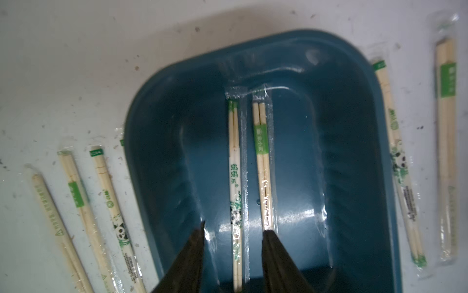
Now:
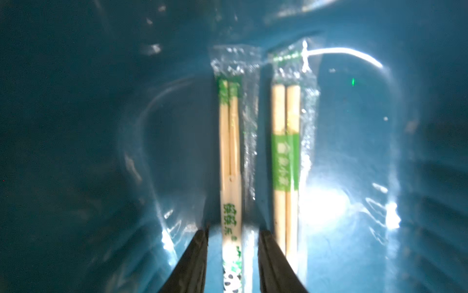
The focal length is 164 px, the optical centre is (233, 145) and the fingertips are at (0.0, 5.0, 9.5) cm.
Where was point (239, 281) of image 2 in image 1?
[240, 216]
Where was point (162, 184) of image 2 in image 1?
[195, 155]
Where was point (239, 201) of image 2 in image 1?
[239, 162]
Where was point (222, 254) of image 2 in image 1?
[230, 197]
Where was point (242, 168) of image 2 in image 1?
[240, 143]
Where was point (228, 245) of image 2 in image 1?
[233, 190]
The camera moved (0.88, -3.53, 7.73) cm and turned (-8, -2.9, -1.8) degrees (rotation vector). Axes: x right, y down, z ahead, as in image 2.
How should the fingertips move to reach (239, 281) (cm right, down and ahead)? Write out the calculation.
In image 1: (240, 216)
Lens distortion: small
Corrected for the turn = (240, 216) rotated by (8, 2.9, 1.8) degrees = (246, 191)
Disparity in y = 191 - 281 = -90 px
Pixels from centre = 191 - 145 = 46 px
Depth = (focal length * move down - pixels from centre * move ahead) / disparity = (164 * (-3.53) - 46 * 7.73) / (-90) = (-578.92 - 355.58) / (-90) = -934.5 / (-90) = 10.4 cm
Right of the camera ≈ 0.4 cm
Down from the camera ≈ 8.1 cm
From the fingertips = (right, down, depth) - fingertips = (0.4, 8.1, 10.4) - (0.0, 5.0, 9.5) = (0.4, 3.1, 0.9) cm
If I closed now, would that point be between the fingertips? no
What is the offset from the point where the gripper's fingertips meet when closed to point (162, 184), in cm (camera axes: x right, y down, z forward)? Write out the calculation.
In image 1: (195, 155)
Lens distortion: small
Corrected for the turn = (195, 155) rotated by (8, 2.9, 1.8) degrees = (204, 131)
Disparity in y = 131 - 184 = -53 px
Pixels from centre = 131 - 145 = -14 px
Depth = (focal length * move down - pixels from centre * move ahead) / disparity = (164 * (-3.53) - (-14) * 7.73) / (-53) = (-578.92 - (-108.22)) / (-53) = -470.7 / (-53) = 8.9 cm
Right of the camera = (x - centre x) * depth / focal length = (162 - 233) * 8.9 / 164 = -3.9 cm
Down from the camera = (y - centre y) * depth / focal length = (184 - 145) * 8.9 / 164 = 2.1 cm
From the fingertips = (right, down, depth) - fingertips = (-3.9, 2.1, 8.9) - (0.0, 5.0, 9.5) = (-3.9, -2.9, -0.6) cm
If I closed now, would that point be between the fingertips? no
